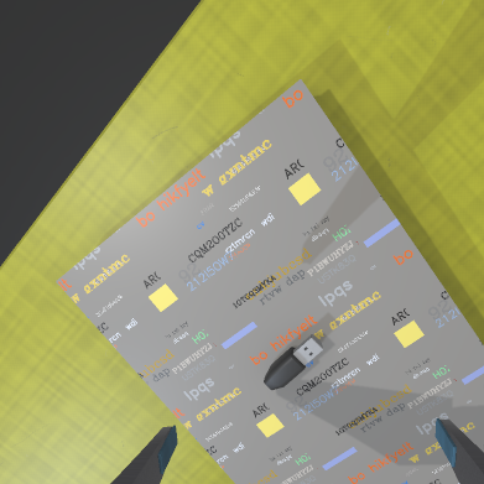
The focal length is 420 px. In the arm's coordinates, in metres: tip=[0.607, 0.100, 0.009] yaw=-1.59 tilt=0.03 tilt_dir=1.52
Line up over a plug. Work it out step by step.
Plug: at (292, 363)
Where the gripper would land: (306, 364)
Error right in the picture ≈ -0.005 m
Error up in the picture ≈ 0.007 m
Picture right, in the arm's axes = (cos(yaw), sin(yaw)) = (cos(-1.59), sin(-1.59)) = (-0.019, -1.000)
Picture up, in the arm's axes = (-sin(yaw), cos(yaw)) = (1.000, -0.019)
Move = error right · picture right + error up · picture up = -0.005 · (-0.019, -1.000) + 0.007 · (1.000, -0.019) = (0.007, 0.005) m
Goal = tip + move = (0.607, 0.100) + (0.007, 0.005) = (0.614, 0.105) m
Length of the move = √(0.007² + 0.005²) = 0.009 m
Lined up already (within 0.02 m)? 0.009 < 0.02, so yes
